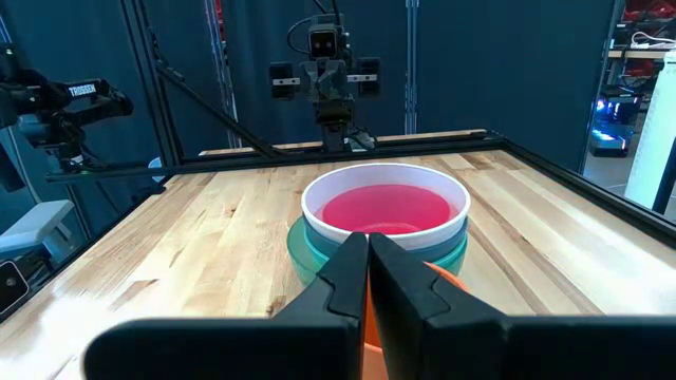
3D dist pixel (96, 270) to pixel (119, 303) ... 9.4 cm
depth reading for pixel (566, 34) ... 143.1 cm
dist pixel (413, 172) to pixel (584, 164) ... 172.0 cm
